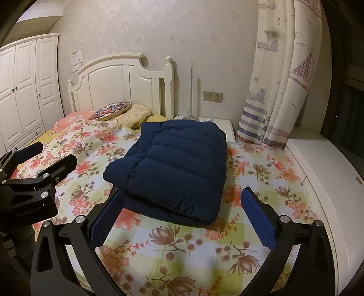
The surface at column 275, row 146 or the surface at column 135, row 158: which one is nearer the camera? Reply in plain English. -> Going with the surface at column 135, row 158.
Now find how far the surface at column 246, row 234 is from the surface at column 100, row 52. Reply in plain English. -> About 188.4 cm.
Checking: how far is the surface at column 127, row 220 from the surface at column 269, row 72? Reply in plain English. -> The distance is about 102.5 cm.
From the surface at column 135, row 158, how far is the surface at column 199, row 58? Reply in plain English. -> Looks like 111.2 cm.
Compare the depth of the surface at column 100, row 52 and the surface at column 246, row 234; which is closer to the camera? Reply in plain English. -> I'd say the surface at column 246, row 234.
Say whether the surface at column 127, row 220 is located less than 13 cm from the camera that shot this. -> no
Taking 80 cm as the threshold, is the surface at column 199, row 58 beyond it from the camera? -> yes
